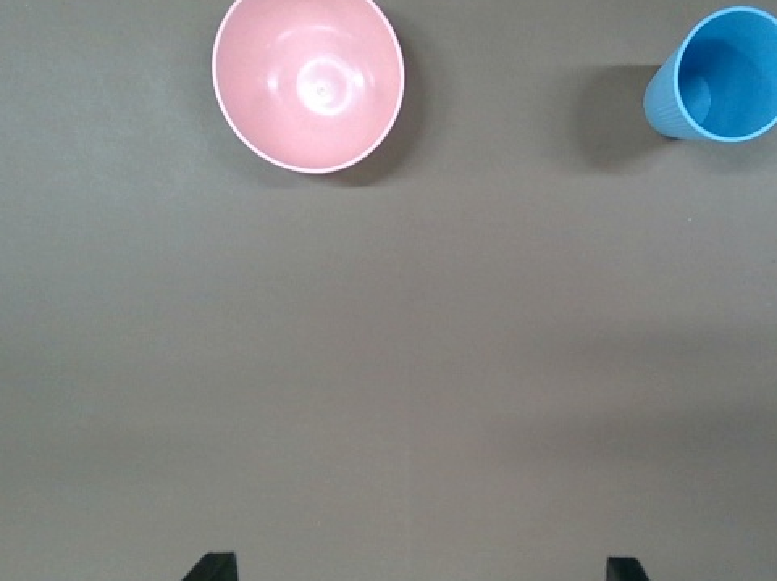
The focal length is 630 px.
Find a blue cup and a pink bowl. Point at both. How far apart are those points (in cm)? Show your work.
Blue cup: at (726, 86), depth: about 47.3 cm
Pink bowl: at (309, 62), depth: about 47.0 cm
Difference in the image plane: about 31.7 cm
Depth difference = 47.3 - 47.0 = 0.3 cm
Straight-line distance = sqrt(difference in the image plane^2 + depth difference^2) = sqrt(31.7^2 + 0.3^2) = 31.7 cm
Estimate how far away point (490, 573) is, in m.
0.58
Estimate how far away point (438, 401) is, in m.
0.54
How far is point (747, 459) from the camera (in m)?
0.56
